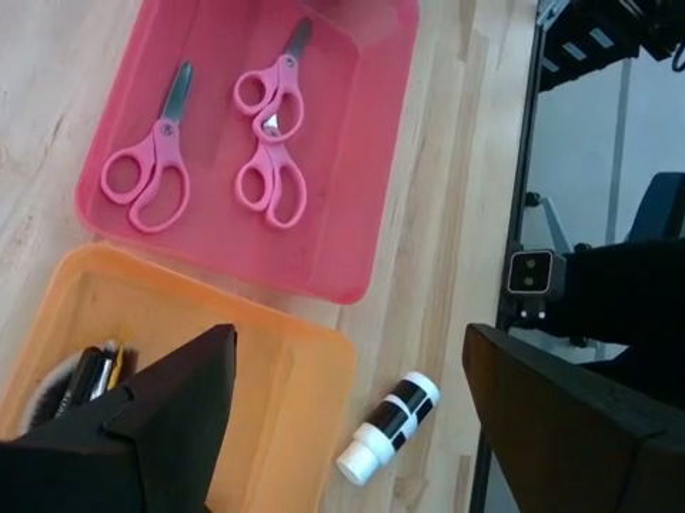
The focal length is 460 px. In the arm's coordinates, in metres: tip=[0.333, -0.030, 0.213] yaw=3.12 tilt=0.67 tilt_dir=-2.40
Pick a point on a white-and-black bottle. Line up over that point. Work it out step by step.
White-and-black bottle: pixel (391, 426)
Where the gripper would land: (158, 319)
Offset right in the image: about 0.171 m
Offset up in the image: about -0.085 m
Image right, in the arm's axes = (cos(yaw), sin(yaw)) = (cos(3.12), sin(3.12)) = (-1.000, 0.022)
Image up, in the arm's axes = (-sin(yaw), cos(yaw)) = (-0.022, -1.000)
Move = offset right * image right + offset up * image up = 0.171 * (-1.000, 0.022) + (-0.085) * (-0.022, -1.000) = (-0.169, 0.089) m
New position = tip + move = (0.333, -0.030) + (-0.169, 0.089) = (0.164, 0.059) m
Length of the move = sqrt((-0.169)^2 + 0.089^2) = 0.191 m
Already lined up (within 0.02 m)? 0.191 >= 0.02, so no
